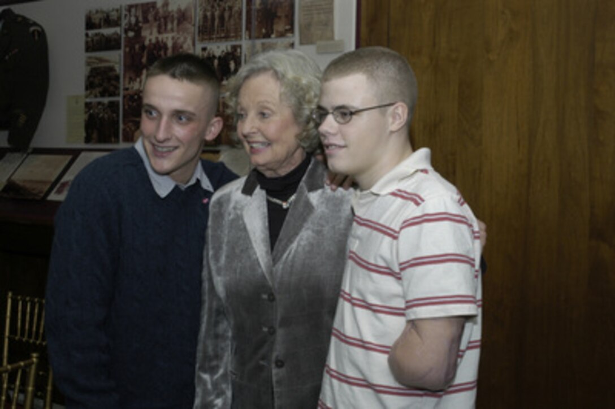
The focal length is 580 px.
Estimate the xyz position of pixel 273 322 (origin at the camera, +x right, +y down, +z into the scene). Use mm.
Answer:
(-95, 327, 1595)

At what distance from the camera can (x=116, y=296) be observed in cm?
160

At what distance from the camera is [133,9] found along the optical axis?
3.83 metres

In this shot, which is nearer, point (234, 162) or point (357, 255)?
point (357, 255)

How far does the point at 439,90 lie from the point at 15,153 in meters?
3.25

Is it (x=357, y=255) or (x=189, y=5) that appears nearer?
(x=357, y=255)

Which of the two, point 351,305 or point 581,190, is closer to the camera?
point 351,305

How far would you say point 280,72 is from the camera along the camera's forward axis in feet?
5.37

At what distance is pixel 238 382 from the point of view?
1673 mm

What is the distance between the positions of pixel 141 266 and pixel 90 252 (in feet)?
0.49

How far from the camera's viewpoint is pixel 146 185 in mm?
1649

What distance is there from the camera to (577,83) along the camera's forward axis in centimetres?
244

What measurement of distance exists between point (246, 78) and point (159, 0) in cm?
238

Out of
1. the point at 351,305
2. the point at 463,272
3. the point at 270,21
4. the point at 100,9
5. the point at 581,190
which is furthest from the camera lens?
the point at 100,9

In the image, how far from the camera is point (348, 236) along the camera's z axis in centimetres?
164

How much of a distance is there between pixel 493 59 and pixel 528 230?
2.60 ft

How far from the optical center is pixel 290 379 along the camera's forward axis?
159 cm

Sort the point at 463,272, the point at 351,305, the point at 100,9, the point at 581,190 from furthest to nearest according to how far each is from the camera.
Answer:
the point at 100,9, the point at 581,190, the point at 351,305, the point at 463,272

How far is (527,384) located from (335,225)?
4.81 ft

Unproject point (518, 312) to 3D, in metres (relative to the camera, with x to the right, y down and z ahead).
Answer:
(0.94, 0.48, 2.57)

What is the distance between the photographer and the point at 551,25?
248 cm

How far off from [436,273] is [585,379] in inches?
69.3

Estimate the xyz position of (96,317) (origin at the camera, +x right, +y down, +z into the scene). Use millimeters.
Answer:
(-554, 297, 1508)
